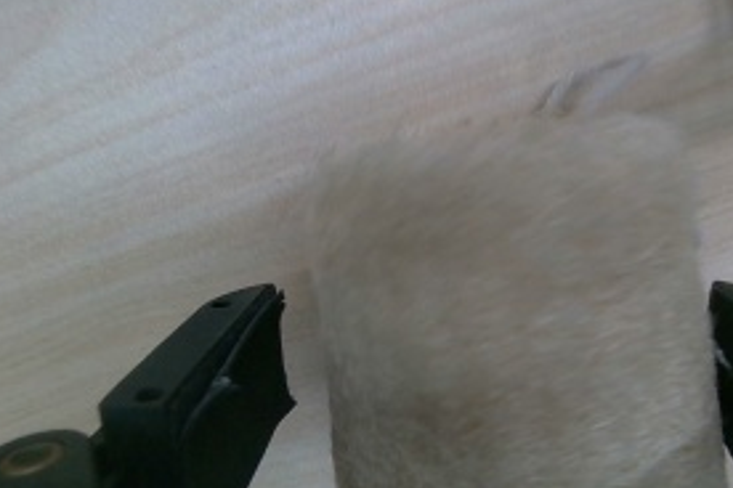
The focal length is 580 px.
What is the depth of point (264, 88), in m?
0.111
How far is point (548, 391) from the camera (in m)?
0.068
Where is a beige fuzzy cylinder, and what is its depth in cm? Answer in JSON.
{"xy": [511, 362], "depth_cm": 6.8}
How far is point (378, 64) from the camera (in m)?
0.112
